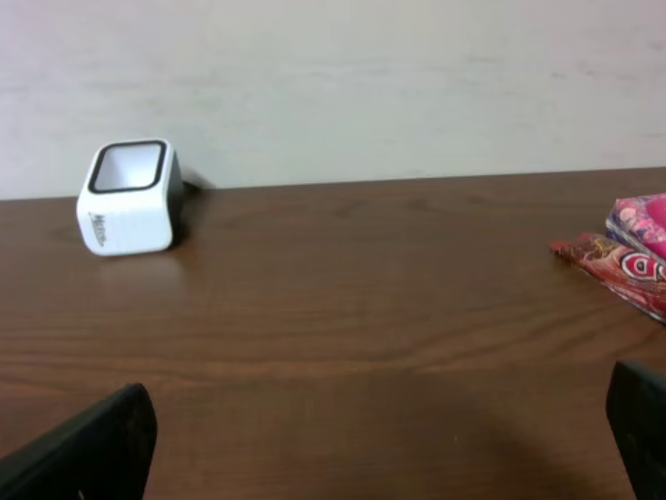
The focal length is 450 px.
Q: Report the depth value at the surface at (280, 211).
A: The surface at (280, 211) sits about 55.6 centimeters away.
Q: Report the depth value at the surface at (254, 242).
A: The surface at (254, 242) sits about 49.6 centimeters away.
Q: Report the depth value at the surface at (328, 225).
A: The surface at (328, 225) sits about 51.6 centimeters away.
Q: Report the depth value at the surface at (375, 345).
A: The surface at (375, 345) sits about 34.6 centimeters away.
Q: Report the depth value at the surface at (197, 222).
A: The surface at (197, 222) sits about 54.4 centimeters away.
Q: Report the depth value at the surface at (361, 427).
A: The surface at (361, 427) sits about 28.5 centimeters away.
